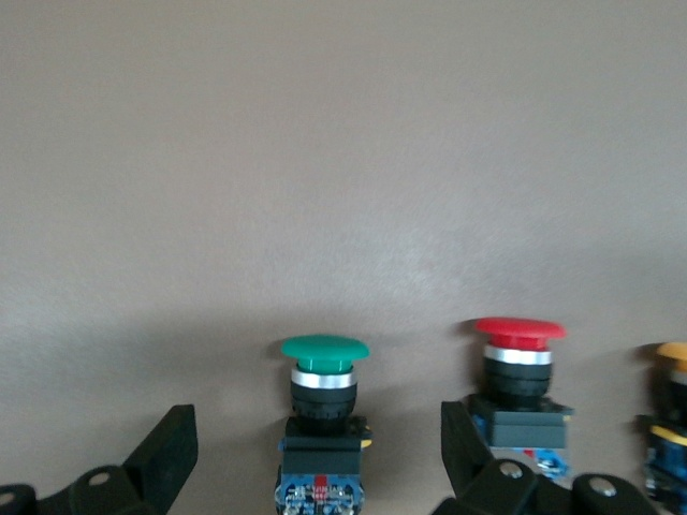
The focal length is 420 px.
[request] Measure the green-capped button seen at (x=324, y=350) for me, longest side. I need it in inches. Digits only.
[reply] 1.4
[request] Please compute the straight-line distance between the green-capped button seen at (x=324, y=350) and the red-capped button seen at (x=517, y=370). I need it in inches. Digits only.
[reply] 3.3
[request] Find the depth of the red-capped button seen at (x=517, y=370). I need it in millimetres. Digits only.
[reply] 178
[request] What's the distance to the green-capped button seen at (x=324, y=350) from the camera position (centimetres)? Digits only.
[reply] 17.1
